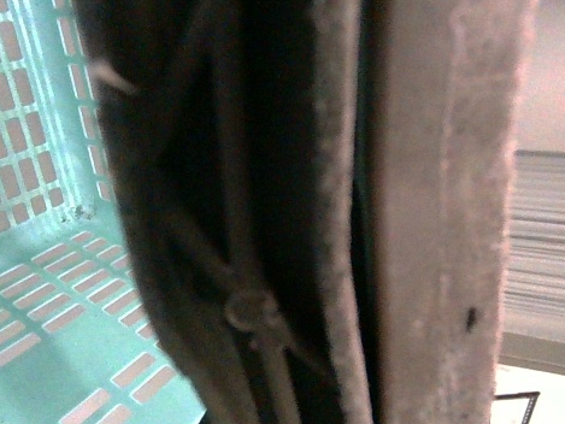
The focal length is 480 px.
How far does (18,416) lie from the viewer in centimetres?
22.4

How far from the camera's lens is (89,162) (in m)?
0.337

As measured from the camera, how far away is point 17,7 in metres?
0.287

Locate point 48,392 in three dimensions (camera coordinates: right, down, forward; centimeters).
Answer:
(-11.8, 9.1, 23.5)

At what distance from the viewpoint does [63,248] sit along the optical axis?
1.071 feet

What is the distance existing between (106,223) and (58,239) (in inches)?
1.35

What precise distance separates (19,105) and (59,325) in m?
0.141

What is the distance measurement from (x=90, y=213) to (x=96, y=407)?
0.161m

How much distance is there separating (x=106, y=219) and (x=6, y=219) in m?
0.065

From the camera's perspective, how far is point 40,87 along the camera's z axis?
308 millimetres

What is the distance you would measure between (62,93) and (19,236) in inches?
3.95

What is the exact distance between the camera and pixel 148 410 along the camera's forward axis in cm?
22.9

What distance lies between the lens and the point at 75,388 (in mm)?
238

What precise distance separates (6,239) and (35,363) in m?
0.105

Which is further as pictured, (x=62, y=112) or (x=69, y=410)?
(x=62, y=112)

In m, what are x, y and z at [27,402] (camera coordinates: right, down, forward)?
(-0.126, 0.094, 0.230)

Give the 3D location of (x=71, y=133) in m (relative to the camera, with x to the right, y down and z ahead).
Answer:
(-0.143, -0.053, 0.326)

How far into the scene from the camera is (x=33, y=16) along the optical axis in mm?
292

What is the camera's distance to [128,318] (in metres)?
0.276
